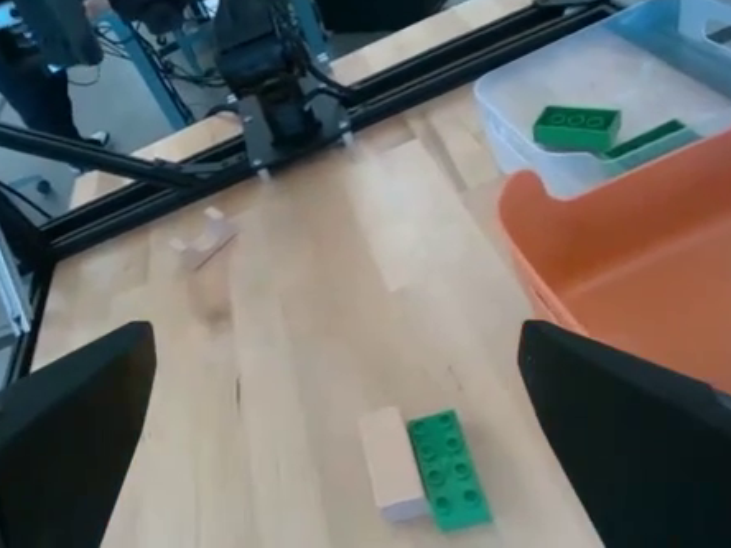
the green block near 456,499 lateral offset (inches; count right as positive): 3.2
